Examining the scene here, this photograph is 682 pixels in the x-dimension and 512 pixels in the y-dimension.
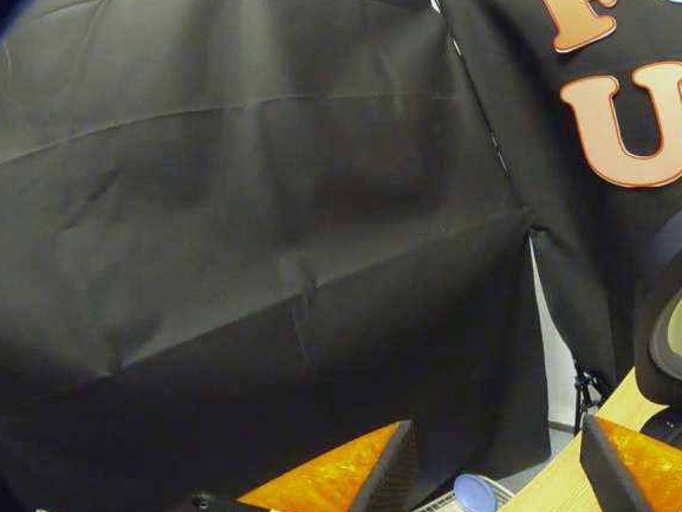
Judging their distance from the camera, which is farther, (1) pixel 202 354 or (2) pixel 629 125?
(2) pixel 629 125

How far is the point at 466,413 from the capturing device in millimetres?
934

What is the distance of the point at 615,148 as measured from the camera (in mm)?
682

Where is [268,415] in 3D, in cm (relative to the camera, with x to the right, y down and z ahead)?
(-14.6, 29.8, 59.6)

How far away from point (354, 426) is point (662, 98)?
1032mm

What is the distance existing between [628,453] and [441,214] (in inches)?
31.27

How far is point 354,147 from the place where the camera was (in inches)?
28.98

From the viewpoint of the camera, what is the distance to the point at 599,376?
983 millimetres

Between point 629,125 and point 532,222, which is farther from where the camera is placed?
point 532,222

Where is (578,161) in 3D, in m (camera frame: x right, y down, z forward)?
(0.596, -0.294, 0.812)

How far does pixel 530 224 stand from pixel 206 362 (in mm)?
930

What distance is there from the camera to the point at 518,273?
0.985 metres

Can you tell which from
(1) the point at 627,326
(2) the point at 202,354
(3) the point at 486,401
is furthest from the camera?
(3) the point at 486,401

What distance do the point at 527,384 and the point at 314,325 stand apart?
877 mm

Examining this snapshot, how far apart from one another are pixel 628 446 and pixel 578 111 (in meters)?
0.951

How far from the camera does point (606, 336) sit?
0.922 meters

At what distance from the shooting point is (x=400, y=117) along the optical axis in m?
0.812

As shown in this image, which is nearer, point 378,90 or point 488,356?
point 378,90

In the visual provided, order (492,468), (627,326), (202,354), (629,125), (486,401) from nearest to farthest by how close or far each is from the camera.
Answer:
(202,354), (629,125), (627,326), (486,401), (492,468)

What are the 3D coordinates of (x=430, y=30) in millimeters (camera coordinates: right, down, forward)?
(195, -771, 935)

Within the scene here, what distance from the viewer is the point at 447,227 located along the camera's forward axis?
83.4 centimetres

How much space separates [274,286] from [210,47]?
51.4 centimetres

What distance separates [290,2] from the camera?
682mm
